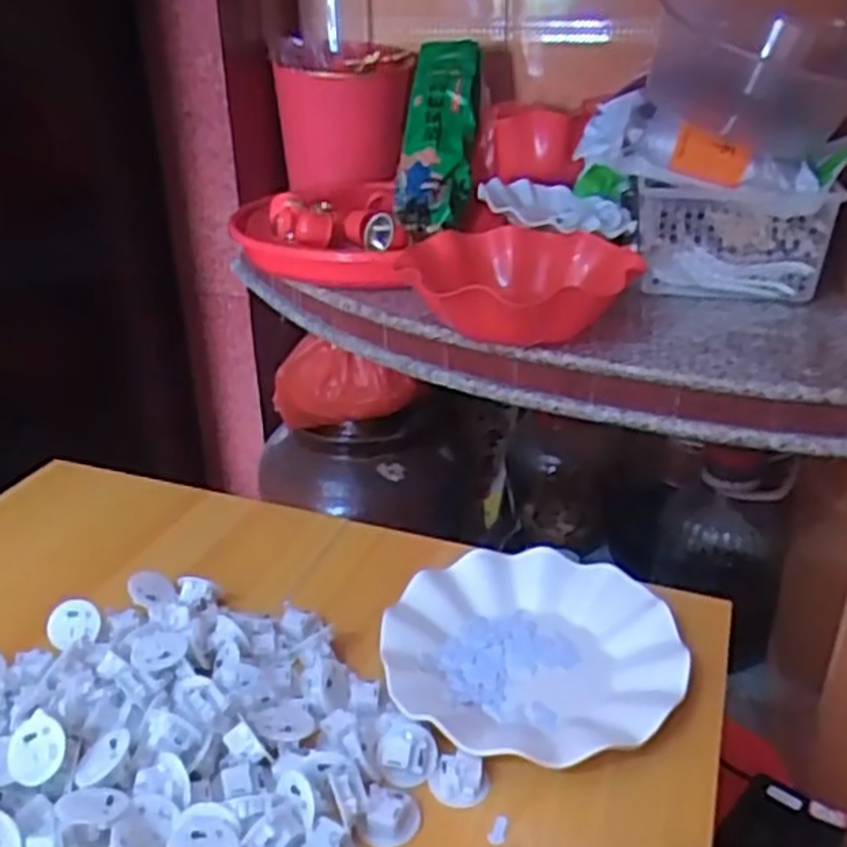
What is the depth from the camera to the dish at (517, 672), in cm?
54.6
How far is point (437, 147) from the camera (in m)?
1.039
